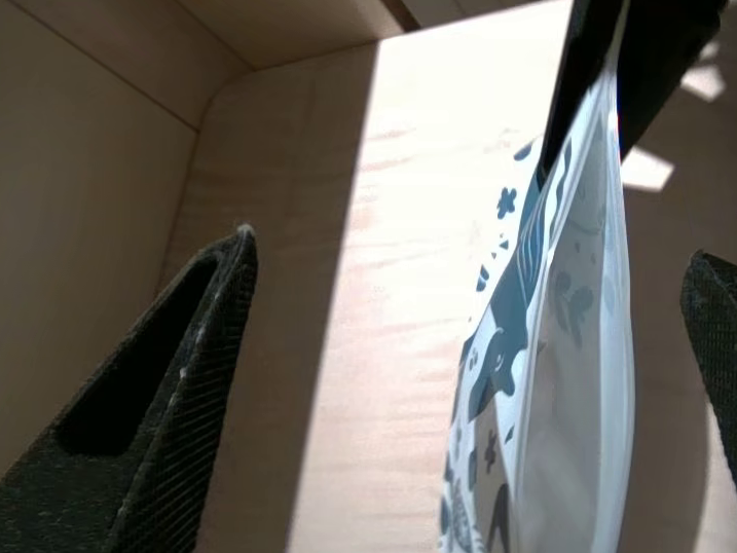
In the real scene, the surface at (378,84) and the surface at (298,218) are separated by 9.6 centimetres, point to point.
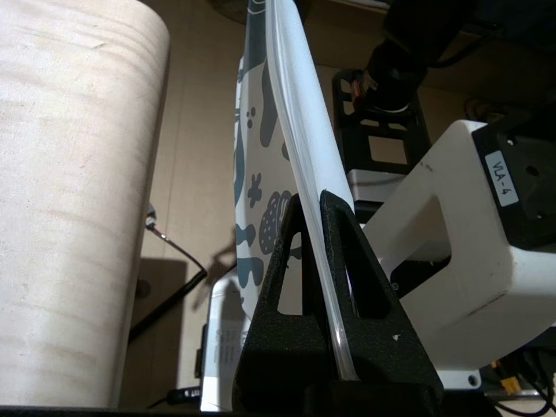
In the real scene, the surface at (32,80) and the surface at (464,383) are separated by 48.6 centimetres, point to point.
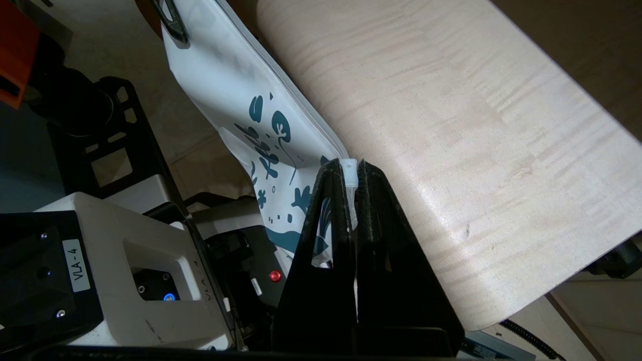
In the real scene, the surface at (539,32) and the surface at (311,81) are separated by 23.2 centimetres, point to point.
